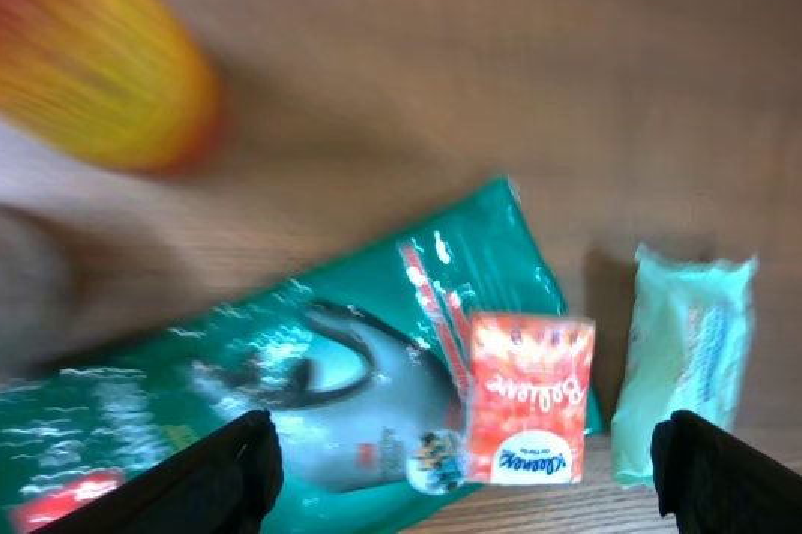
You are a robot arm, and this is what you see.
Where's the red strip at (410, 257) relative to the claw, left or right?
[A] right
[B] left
[B]
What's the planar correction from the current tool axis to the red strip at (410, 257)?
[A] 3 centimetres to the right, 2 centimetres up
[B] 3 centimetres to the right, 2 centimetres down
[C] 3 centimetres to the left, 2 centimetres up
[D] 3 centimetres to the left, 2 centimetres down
[D]
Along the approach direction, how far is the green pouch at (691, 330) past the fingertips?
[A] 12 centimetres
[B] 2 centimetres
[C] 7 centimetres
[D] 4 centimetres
[A]
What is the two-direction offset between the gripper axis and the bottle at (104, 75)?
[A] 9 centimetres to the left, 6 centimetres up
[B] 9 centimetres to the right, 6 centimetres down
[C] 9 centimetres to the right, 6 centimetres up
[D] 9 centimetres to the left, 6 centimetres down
[A]
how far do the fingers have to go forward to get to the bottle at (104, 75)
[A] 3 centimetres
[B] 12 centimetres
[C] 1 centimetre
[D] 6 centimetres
[D]
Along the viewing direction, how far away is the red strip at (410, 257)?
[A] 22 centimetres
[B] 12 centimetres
[A]
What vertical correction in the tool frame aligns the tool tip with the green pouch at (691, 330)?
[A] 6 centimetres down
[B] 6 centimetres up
[A]
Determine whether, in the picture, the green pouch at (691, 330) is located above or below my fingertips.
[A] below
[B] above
[B]
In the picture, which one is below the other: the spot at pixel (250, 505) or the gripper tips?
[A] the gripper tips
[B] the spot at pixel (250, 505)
[B]
